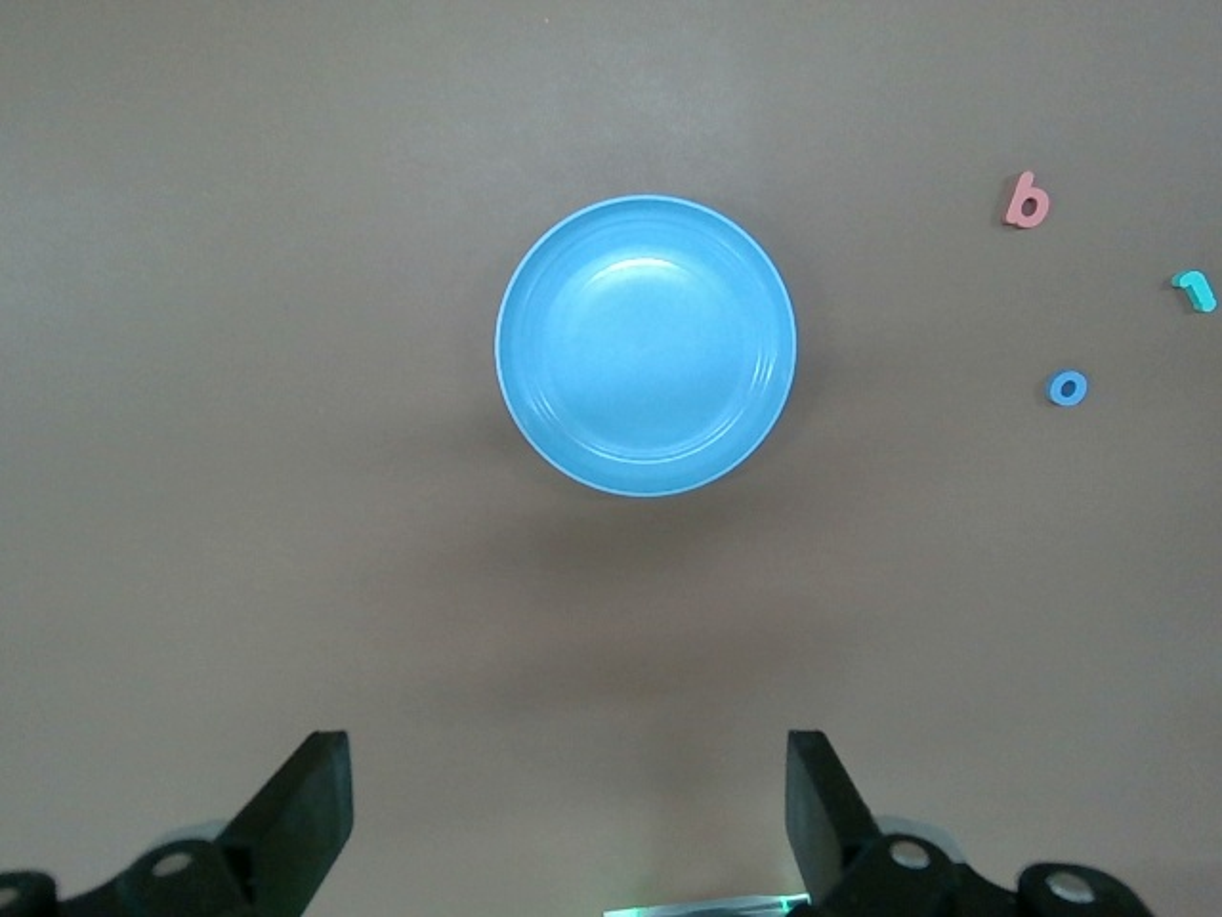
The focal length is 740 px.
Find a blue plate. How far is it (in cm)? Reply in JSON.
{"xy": [646, 342], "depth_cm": 50.3}
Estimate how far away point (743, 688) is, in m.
0.582
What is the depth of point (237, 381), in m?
0.517
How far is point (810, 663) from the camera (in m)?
0.575
